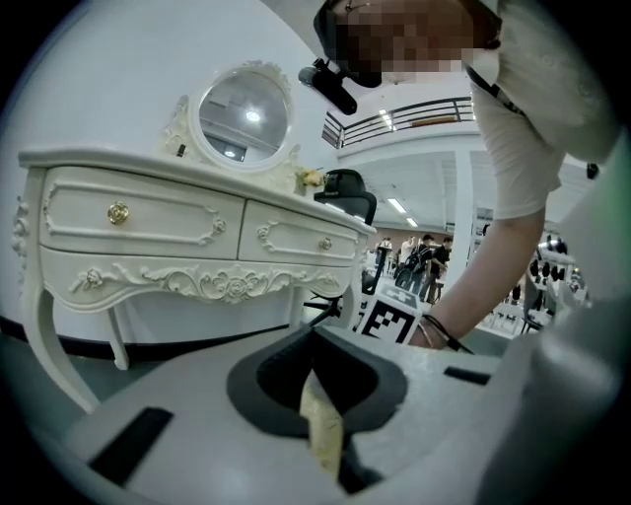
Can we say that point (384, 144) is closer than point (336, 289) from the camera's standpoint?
No

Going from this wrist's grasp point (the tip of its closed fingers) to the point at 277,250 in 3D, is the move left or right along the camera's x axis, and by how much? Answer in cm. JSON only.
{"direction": "left", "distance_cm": 9.0}

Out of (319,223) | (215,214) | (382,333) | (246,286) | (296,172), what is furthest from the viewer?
(296,172)

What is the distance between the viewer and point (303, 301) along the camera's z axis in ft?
2.819

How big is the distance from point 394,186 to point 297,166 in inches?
156.17

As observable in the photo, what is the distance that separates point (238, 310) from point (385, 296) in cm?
75.2

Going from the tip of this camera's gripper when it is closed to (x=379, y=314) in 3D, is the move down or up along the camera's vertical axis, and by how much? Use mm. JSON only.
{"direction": "down", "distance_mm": 23}

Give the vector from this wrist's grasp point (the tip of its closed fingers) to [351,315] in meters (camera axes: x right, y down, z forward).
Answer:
(0.142, 0.206, 0.459)

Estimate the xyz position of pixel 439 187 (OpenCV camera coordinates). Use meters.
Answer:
(3.063, -1.580, 2.846)

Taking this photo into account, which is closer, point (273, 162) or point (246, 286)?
point (246, 286)

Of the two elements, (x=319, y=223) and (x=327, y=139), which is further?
(x=327, y=139)

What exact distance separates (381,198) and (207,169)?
5.090 meters

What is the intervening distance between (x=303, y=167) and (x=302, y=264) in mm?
633

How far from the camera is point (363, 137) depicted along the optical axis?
9.451ft

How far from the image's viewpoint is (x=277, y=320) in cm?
86.4

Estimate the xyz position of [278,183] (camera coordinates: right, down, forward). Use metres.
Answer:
(-0.181, -0.338, 0.686)

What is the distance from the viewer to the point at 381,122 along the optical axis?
8.181 feet

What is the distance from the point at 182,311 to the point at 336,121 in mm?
4554

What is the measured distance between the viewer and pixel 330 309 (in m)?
1.167

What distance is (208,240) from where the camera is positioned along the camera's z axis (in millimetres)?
225

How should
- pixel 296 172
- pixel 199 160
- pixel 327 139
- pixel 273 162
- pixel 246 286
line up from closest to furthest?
pixel 246 286 → pixel 199 160 → pixel 273 162 → pixel 296 172 → pixel 327 139

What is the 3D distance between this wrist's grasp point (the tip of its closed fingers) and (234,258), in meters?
0.229

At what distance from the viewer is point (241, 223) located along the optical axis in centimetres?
26.2

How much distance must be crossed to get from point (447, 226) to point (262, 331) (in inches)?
260.66

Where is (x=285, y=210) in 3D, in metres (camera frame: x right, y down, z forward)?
(-0.064, -0.089, 0.309)

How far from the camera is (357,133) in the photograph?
2.988m

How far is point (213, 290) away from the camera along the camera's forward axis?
237 mm
